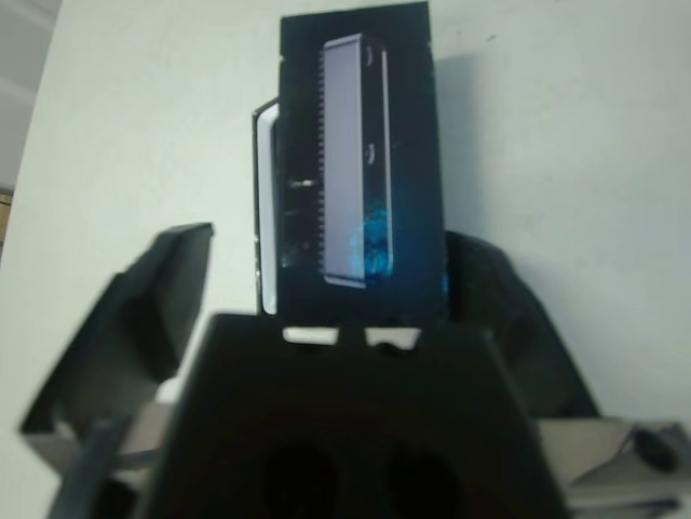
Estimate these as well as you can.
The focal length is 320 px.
Depth check: is the spot at (221, 291) in front of the spot at (472, 205) from the camera's point of view?
No
Report the depth value at the spot at (499, 72). Use inches.
I'd estimate 4.6 inches.
the depth at the spot at (610, 44) (inches)?
Close to 3.9 inches.
How do the spot at (188, 207) and the spot at (568, 173) compare, which is closer to the camera?
Closer: the spot at (568, 173)
I want to know how far the spot at (525, 25) is from the camera. Use inches.
4.5 inches, roughly.
